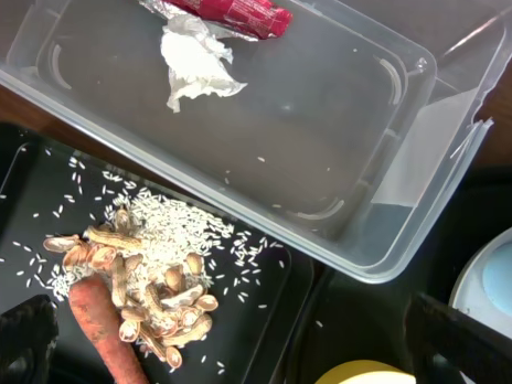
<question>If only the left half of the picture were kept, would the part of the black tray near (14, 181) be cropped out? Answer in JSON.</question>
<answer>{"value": "no"}</answer>
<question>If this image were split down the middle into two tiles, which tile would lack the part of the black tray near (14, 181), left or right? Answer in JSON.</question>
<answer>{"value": "right"}</answer>
